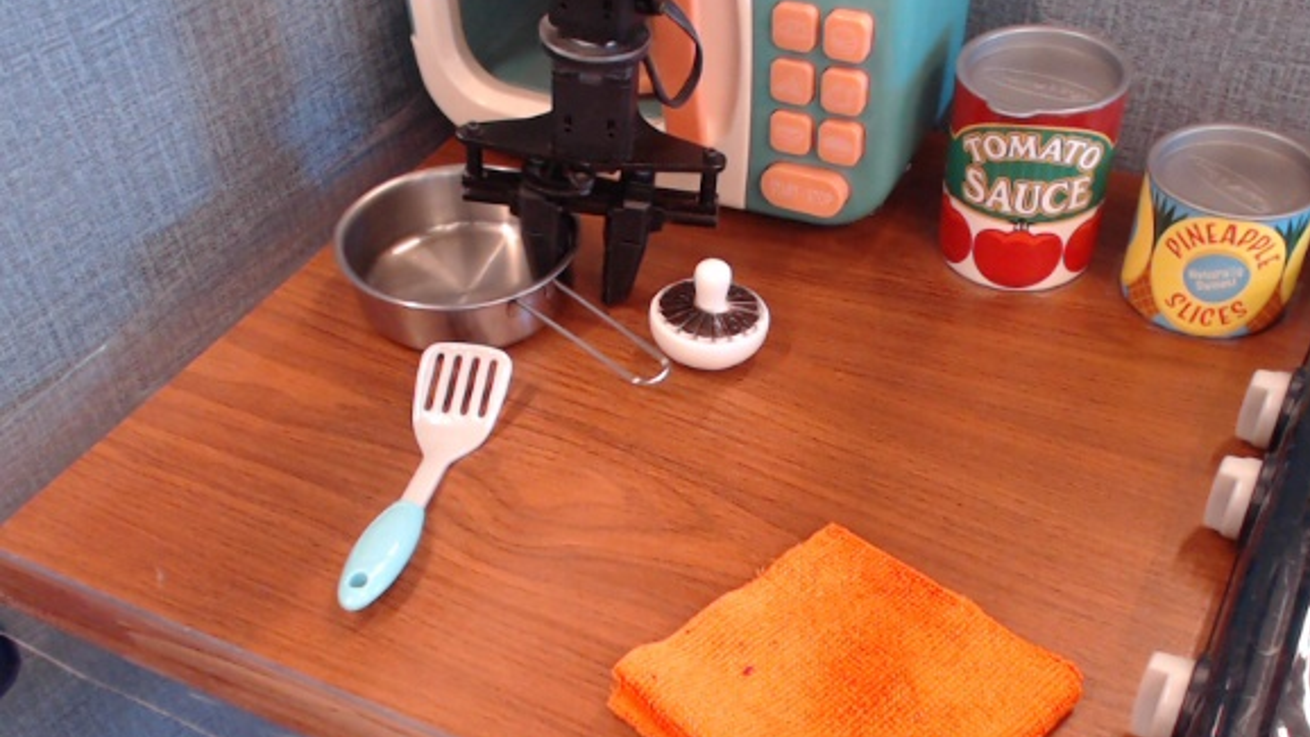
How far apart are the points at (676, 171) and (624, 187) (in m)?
0.03
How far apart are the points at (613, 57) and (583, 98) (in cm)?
2.4
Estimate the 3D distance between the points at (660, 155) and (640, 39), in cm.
4.7
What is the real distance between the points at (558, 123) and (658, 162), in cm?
4.0
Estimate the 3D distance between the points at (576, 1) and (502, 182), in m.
0.08
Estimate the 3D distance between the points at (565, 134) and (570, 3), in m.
0.05
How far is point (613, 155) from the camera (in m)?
0.52
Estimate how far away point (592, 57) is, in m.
0.48
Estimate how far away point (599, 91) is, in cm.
49.9
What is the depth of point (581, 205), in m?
0.54
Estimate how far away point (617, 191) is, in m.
0.54
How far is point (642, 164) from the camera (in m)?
0.52
